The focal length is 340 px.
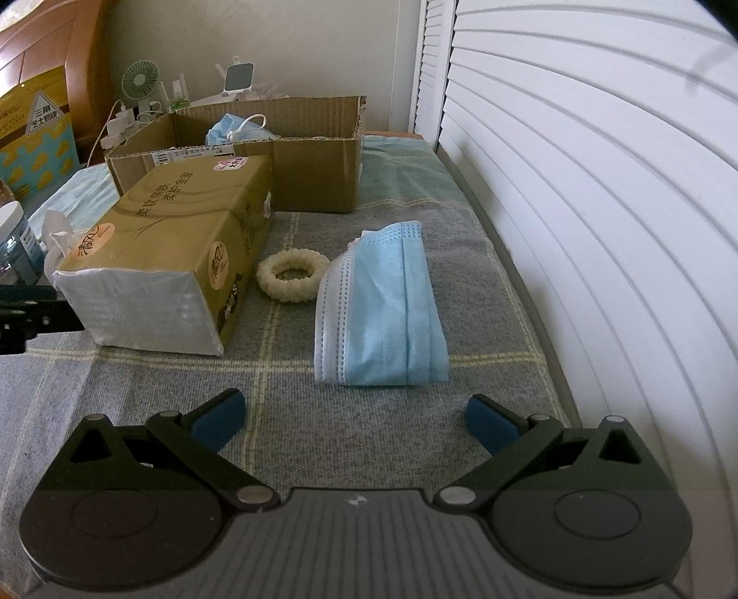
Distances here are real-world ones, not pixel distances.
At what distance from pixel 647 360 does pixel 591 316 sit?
0.05m

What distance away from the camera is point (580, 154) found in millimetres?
152

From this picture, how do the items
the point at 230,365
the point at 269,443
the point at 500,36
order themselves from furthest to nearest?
the point at 500,36 → the point at 230,365 → the point at 269,443

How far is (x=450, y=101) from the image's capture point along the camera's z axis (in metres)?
0.38

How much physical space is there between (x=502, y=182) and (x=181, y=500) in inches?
11.94

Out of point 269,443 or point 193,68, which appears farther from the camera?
point 193,68

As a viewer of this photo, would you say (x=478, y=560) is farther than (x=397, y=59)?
No

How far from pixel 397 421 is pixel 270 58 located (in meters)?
0.98

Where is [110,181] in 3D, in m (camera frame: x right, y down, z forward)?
(-0.333, -0.182, 0.350)

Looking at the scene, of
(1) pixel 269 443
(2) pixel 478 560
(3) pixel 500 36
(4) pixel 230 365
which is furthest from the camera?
(3) pixel 500 36

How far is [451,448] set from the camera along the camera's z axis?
13.9 centimetres

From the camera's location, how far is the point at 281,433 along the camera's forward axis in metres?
0.14

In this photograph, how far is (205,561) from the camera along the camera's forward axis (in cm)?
3.6

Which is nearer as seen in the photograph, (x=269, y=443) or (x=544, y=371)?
(x=269, y=443)

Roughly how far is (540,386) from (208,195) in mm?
209

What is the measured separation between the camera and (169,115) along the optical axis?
308 millimetres

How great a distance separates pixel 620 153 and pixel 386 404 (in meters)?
0.17

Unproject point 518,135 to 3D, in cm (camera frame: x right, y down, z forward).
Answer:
(12.7, -14.2, 22.4)

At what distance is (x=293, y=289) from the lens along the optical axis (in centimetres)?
19.2

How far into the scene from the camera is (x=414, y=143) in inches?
15.70

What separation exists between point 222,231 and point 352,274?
0.07 meters

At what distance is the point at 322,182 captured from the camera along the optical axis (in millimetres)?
244

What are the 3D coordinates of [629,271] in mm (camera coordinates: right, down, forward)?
(128, -21, 124)
